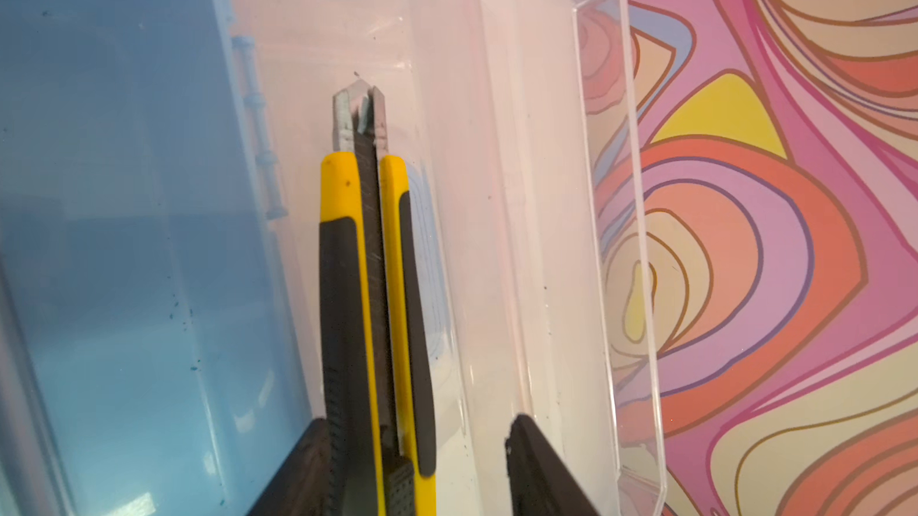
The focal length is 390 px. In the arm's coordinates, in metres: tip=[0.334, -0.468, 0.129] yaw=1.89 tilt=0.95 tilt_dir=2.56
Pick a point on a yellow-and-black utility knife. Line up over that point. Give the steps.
Yellow-and-black utility knife: at (380, 509)
Going straight down, the gripper lands at: (349, 418)
Offset right in the picture ≈ 0.010 m
Offset up in the picture ≈ -0.027 m
Picture right, in the arm's axes = (cos(yaw), sin(yaw)) = (cos(1.89), sin(1.89)) = (-0.314, 0.949)
Picture up, in the arm's axes = (-sin(yaw), cos(yaw)) = (-0.949, -0.314)
Move = offset right × picture right + offset up × picture up = 0.010 × (-0.314, 0.949) + (-0.027) × (-0.949, -0.314) = (0.022, 0.018) m
New position = tip + move = (0.334, -0.468) + (0.022, 0.018) = (0.356, -0.450) m
Distance to move = √(0.022² + 0.018²) = 0.028 m
Lined up to begin with (within 0.02 m)? 0.028 ≥ 0.02, so no
